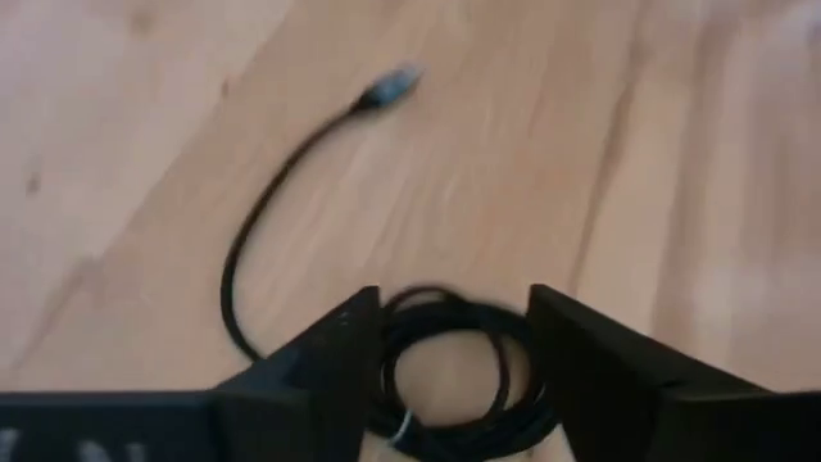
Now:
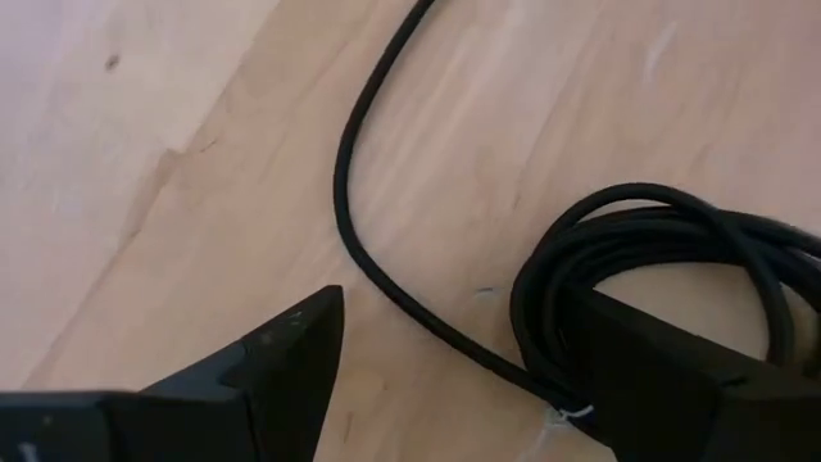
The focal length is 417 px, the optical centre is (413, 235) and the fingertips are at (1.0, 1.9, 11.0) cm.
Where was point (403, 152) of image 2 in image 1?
[277, 261]
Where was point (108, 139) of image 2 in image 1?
[25, 252]
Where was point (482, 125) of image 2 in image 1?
[335, 242]
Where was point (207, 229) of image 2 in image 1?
[113, 325]
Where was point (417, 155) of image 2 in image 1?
[287, 264]
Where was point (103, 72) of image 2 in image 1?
[24, 194]
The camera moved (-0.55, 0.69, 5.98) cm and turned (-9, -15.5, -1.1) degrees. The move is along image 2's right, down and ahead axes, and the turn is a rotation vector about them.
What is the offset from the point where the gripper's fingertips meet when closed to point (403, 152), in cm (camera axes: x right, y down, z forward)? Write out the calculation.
In image 1: (277, 261)
Lens distortion: small
Corrected for the turn = (277, 261) rotated by (9, 15.5, 1.1) degrees = (394, 194)
Parallax in y = 194 - 152 = 42 px
Pixels from centre = 194 - 235 = -41 px
Depth = (focal length * move down - pixels from centre * move ahead) / parallax = (417 * 0.69 - (-41) * 5.98) / 42 = (287.73 - (-245.18)) / 42 = 532.91 / 42 = 12.7 cm
Right of the camera = (x - centre x) * depth / focal length = (403 - 413) * 12.7 / 417 = -0.3 cm
Down from the camera = (y - centre y) * depth / focal length = (152 - 235) * 12.7 / 417 = -2.5 cm
Offset = (right, down, depth) - fingertips = (-0.3, -2.5, 12.7) - (1.0, 1.9, 11.0) = (-1.3, -4.4, 1.7) cm
Would the fingertips close on that exact spot? no
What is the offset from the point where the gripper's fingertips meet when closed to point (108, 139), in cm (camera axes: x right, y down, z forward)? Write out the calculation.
In image 1: (25, 252)
Lens distortion: small
Corrected for the turn = (25, 252) rotated by (9, 15.5, 1.1) degrees = (195, 183)
Parallax in x = 195 - 108 = 87 px
Pixels from centre = 195 - 413 = -218 px
Depth = (focal length * move right - pixels from centre * move ahead) / parallax = (417 * (-0.55) - (-218) * 5.98) / 87 = (-229.35 - (-1303.64)) / 87 = 1074.29 / 87 = 12.3 cm
Right of the camera = (x - centre x) * depth / focal length = (108 - 413) * 12.3 / 417 = -9.0 cm
Down from the camera = (y - centre y) * depth / focal length = (139 - 235) * 12.3 / 417 = -2.8 cm
Offset = (right, down, depth) - fingertips = (-9.0, -2.8, 12.3) - (1.0, 1.9, 11.0) = (-10.0, -4.7, 1.3) cm
Would the fingertips close on that exact spot? no
